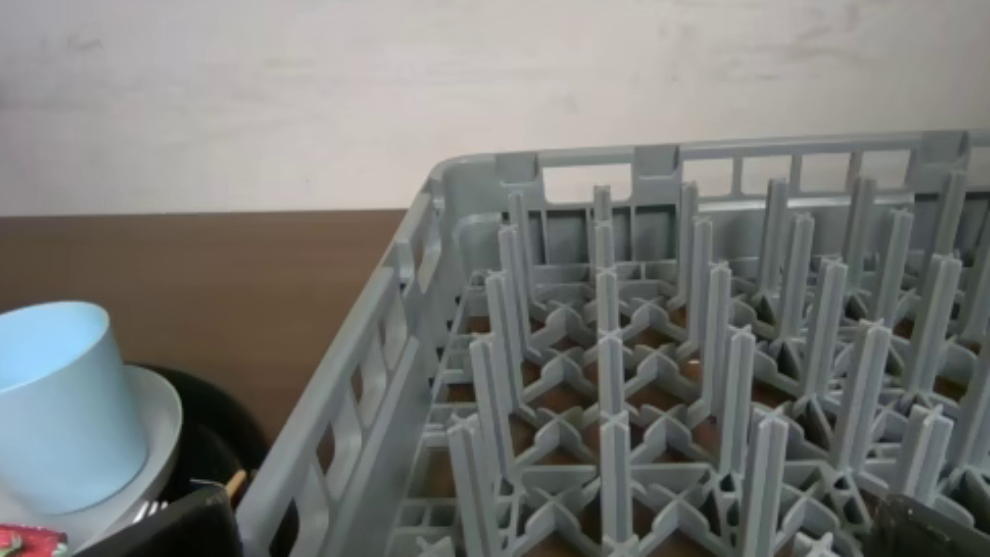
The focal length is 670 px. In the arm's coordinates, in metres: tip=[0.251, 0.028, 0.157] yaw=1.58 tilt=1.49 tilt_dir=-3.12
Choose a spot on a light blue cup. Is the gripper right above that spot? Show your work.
Light blue cup: pixel (52, 394)
Spot straight below the gripper: below the image
Error right in the image: about -0.227 m
Error up in the image: about 0.158 m
Image right, in the arm's axes = (cos(yaw), sin(yaw)) = (cos(1.58), sin(1.58)) = (-0.009, 1.000)
Image up, in the arm's axes = (-sin(yaw), cos(yaw)) = (-1.000, -0.009)
Move = error right * image right + error up * image up = -0.227 * (-0.009, 1.000) + 0.158 * (-1.000, -0.009) = (-0.156, -0.228) m
Goal = tip + move = (0.251, 0.028) + (-0.156, -0.228) = (0.095, -0.200) m
Distance to move = sqrt((-0.156)^2 + (-0.228)^2) = 0.276 m
Lined up (within 0.02 m)? 0.276 >= 0.02, so no
